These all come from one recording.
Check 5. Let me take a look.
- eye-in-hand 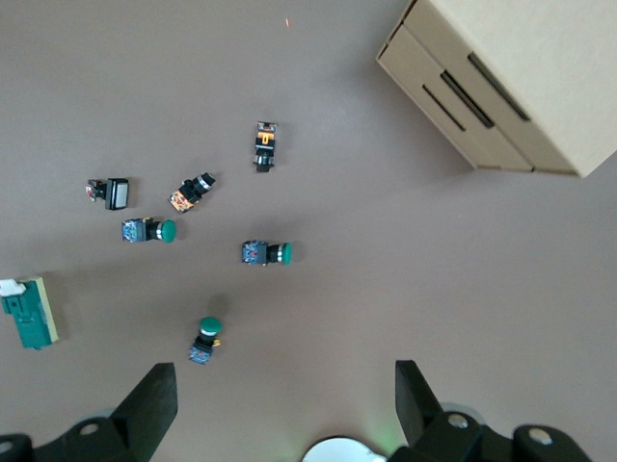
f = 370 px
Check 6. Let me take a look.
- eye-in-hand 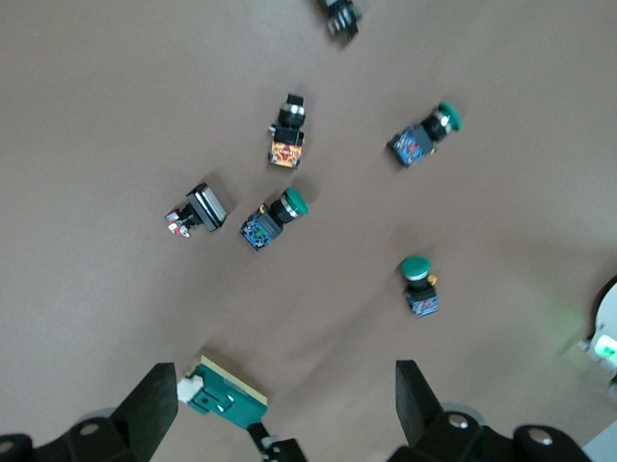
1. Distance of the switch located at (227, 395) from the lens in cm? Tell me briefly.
The camera is 49.4cm from the switch located at (227, 395).
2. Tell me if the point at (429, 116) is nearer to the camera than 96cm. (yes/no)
yes
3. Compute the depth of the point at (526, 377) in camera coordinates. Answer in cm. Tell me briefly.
Roughly 60.1cm.
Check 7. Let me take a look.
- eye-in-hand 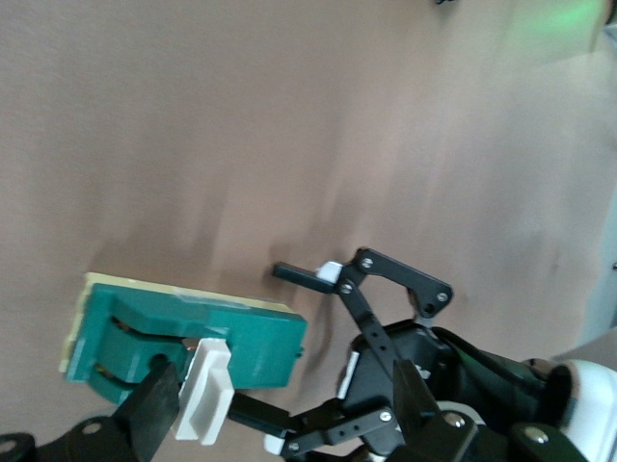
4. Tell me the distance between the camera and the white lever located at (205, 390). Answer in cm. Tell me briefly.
Maybe 15.1cm.
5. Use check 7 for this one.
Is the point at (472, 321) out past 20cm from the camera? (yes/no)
yes
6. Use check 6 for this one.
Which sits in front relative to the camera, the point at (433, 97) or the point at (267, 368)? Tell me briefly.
That would be the point at (433, 97).
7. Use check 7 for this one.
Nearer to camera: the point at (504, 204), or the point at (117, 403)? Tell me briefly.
The point at (117, 403) is nearer.
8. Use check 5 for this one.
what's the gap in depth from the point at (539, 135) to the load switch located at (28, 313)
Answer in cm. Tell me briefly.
Roughly 25.7cm farther from the camera.
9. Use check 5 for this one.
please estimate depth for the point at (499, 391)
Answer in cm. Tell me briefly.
Estimated at 69.6cm.
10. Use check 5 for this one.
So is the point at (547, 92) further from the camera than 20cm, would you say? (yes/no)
yes
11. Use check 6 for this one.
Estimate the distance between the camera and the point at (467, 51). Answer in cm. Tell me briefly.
42.3cm from the camera.
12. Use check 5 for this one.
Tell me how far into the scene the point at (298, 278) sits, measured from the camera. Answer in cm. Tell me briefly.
About 65.3cm from the camera.
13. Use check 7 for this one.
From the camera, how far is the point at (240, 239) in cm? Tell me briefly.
The point at (240, 239) sits about 22.3cm away.
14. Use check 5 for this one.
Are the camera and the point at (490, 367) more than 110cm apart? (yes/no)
no
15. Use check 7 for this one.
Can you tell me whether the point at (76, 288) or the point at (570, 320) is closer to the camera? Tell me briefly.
I'd say the point at (76, 288).
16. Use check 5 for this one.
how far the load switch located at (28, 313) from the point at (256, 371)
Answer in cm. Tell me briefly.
That's roughly 40.3cm.
